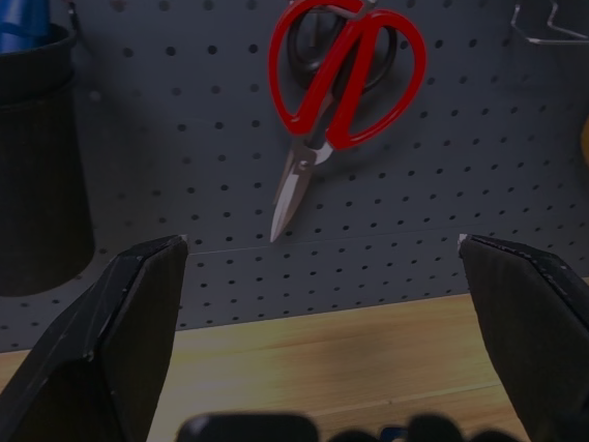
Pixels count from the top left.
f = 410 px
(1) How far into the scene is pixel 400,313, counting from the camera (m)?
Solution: Roughly 0.400 metres
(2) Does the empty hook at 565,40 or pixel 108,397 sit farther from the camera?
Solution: The empty hook at 565,40
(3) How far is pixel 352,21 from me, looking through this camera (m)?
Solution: Roughly 0.209 metres
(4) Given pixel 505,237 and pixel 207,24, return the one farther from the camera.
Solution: Pixel 505,237
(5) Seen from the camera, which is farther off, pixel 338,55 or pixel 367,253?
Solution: Pixel 367,253
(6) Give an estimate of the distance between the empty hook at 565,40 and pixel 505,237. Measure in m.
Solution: Roughly 0.185 metres
